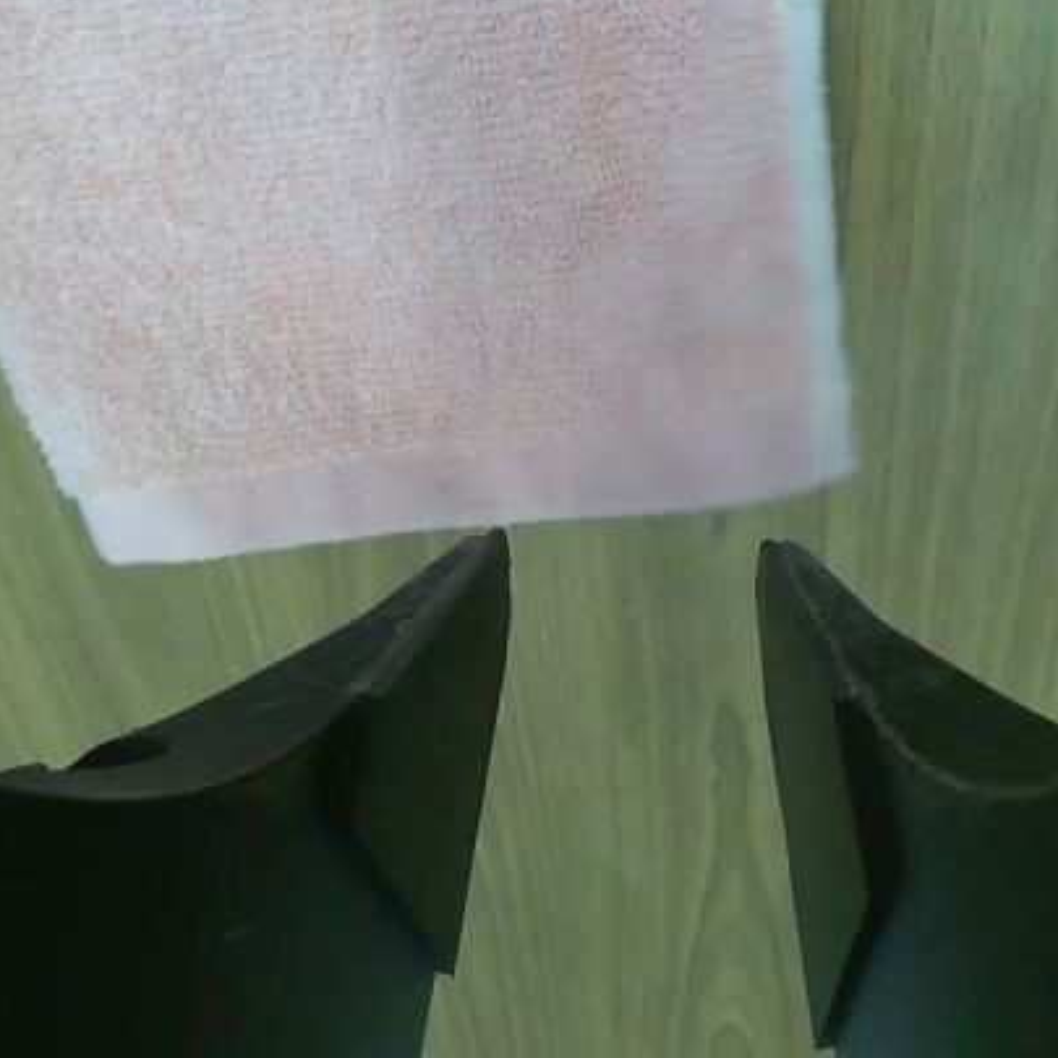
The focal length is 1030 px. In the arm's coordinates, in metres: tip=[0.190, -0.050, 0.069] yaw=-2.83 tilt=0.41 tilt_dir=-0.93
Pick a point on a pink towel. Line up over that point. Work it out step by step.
Pink towel: at (364, 144)
Spot straight below the gripper: (682, 383)
Error right in the image: about -0.057 m
Error up in the image: about 0.046 m
Image right, in the arm's axes = (cos(yaw), sin(yaw)) = (cos(-2.83), sin(-2.83)) = (-0.952, -0.307)
Image up, in the arm's axes = (-sin(yaw), cos(yaw)) = (0.307, -0.952)
Move = error right * image right + error up * image up = -0.057 * (-0.952, -0.307) + 0.046 * (0.307, -0.952) = (0.068, -0.026) m
New position = tip + move = (0.190, -0.050) + (0.068, -0.026) = (0.258, -0.076) m
Distance to move = sqrt(0.068^2 + (-0.026)^2) = 0.073 m
Lined up before the move (within 0.02 m)? 0.073 >= 0.02, so no
